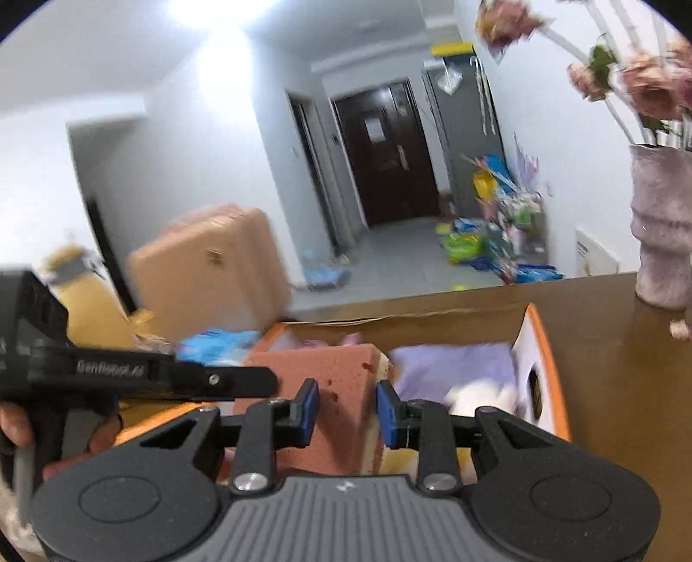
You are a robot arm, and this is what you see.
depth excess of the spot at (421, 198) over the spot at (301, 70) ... 1.1 m
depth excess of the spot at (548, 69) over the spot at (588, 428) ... 0.7 m
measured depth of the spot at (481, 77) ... 2.1 m
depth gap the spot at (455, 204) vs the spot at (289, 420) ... 2.7 m
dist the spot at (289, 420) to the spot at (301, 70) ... 4.5 m
